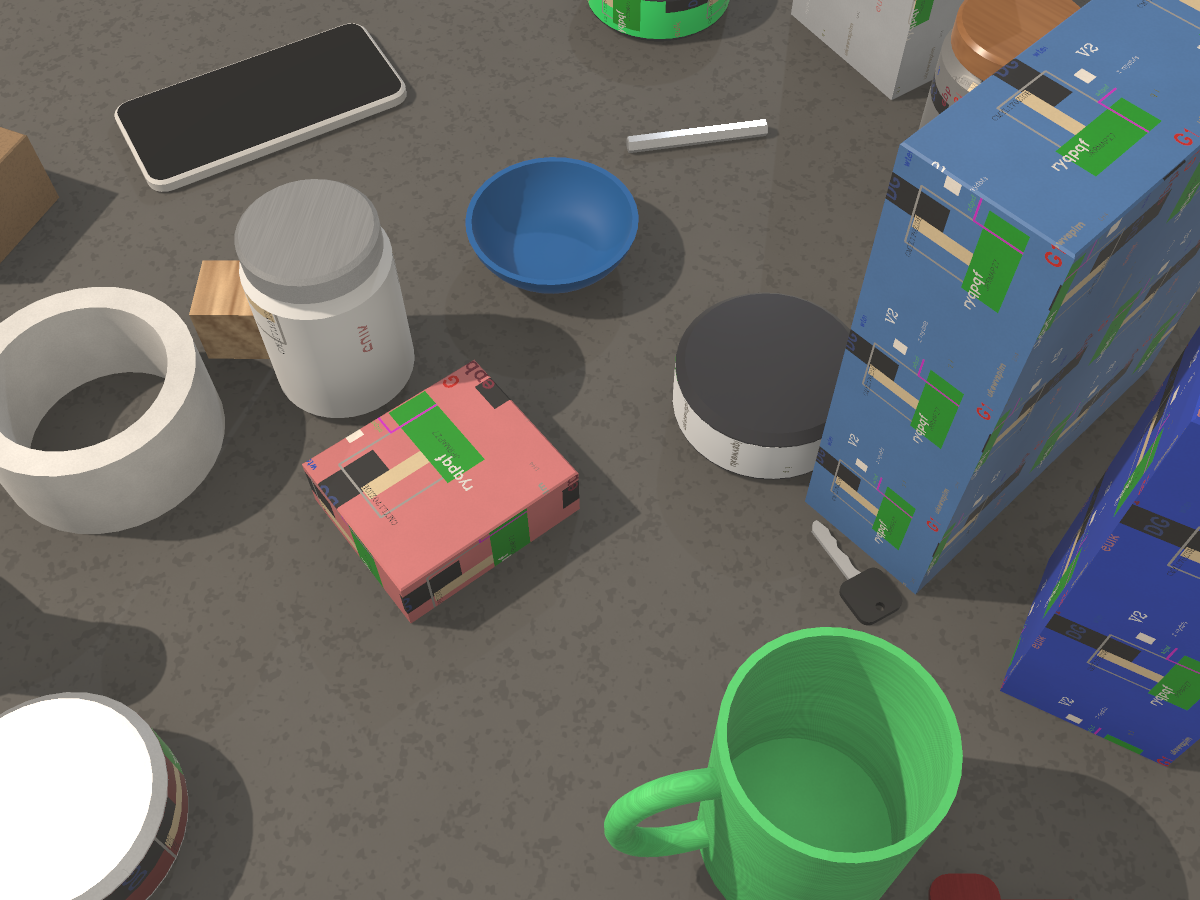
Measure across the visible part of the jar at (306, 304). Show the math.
Real size ~ 6.2 cm
Edge pixels: (256, 321), (397, 274)
Size in pixels = sqrt((397 - 256)**2 + (321 - 274)**2) = 149 px
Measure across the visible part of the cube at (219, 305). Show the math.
Real size ~ 4.7 cm
Edge pixels: (205, 260), (236, 358)
Size in pixels = sqrt((236 - 205)**2 + (358 - 260)**2) = 103 px
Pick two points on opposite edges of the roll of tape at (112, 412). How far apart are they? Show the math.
Real size ~ 10.9 cm
Edge pixels: (112, 287), (112, 531)
Size in pixels = 531 - 287 = 244 px
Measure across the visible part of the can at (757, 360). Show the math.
Real size ~ 8.6 cm
Edge pixels: (729, 470), (776, 293)
Size in pixels = sqrt((776 - 729)**2 + (470 - 293)**2) = 183 px
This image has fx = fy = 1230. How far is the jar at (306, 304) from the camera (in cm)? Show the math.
Depth = focal length * real size / size in pixels = 1230 * 6.2 / 149 = 51.2 cm
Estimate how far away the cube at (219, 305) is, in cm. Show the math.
Depth = focal length * real size / size in pixels = 1230 * 4.7 / 103 = 56.1 cm
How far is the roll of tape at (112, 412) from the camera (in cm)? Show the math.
Depth = focal length * real size / size in pixels = 1230 * 10.9 / 244 = 54.9 cm
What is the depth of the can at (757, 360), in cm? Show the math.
Depth = focal length * real size / size in pixels = 1230 * 8.6 / 183 = 57.8 cm
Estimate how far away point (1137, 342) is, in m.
0.507
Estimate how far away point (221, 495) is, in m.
0.545
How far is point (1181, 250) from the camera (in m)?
0.446
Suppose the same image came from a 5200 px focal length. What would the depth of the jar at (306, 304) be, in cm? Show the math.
Depth = focal length * real size / size in pixels = 5200 * 6.2 / 149 = 216.4 cm
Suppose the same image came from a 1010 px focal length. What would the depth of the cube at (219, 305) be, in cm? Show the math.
Depth = focal length * real size / size in pixels = 1010 * 4.7 / 103 = 46.1 cm
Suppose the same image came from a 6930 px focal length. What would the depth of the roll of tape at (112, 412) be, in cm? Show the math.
Depth = focal length * real size / size in pixels = 6930 * 10.9 / 244 = 309.6 cm
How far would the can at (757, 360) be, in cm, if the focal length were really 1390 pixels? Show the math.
Depth = focal length * real size / size in pixels = 1390 * 8.6 / 183 = 65.3 cm
